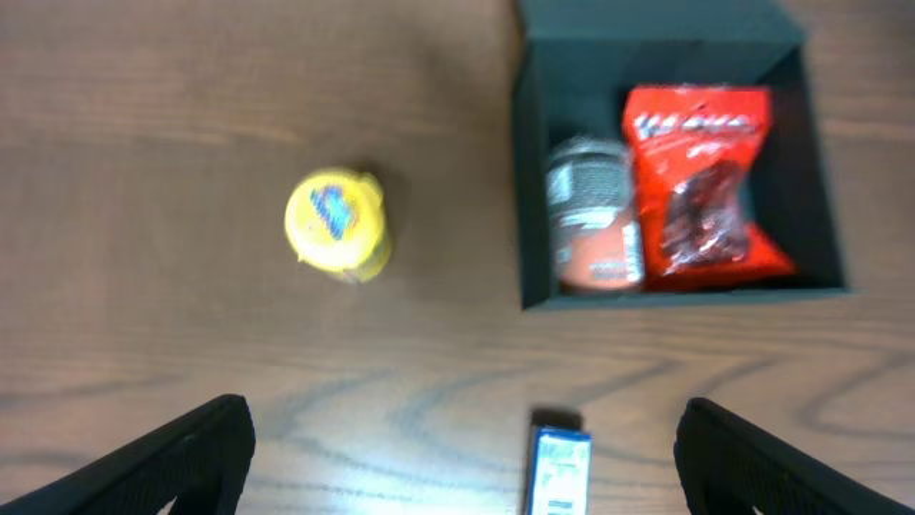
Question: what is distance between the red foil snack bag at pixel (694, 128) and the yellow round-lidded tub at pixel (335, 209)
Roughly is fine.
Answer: It comes to 27 cm.

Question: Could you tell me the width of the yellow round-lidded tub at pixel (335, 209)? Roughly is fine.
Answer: The yellow round-lidded tub at pixel (335, 209): about 6 cm.

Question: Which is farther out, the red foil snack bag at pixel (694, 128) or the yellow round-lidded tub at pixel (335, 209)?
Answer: I think the red foil snack bag.

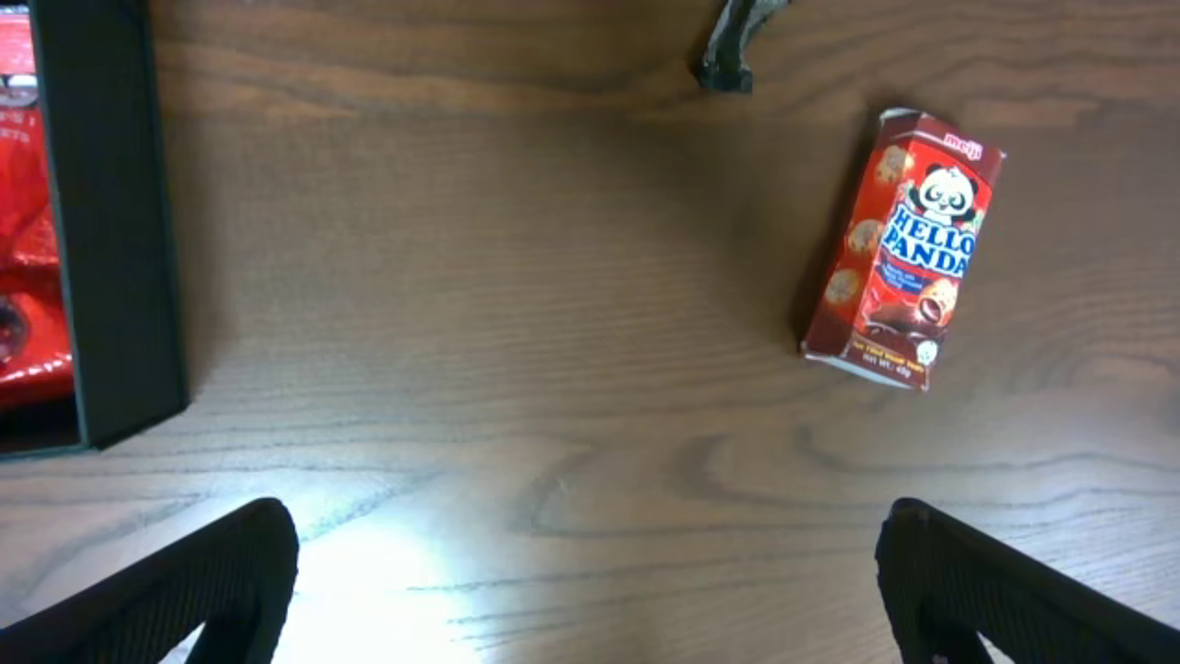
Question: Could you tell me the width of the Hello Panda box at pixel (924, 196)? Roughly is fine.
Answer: The Hello Panda box at pixel (924, 196): about 7 cm.

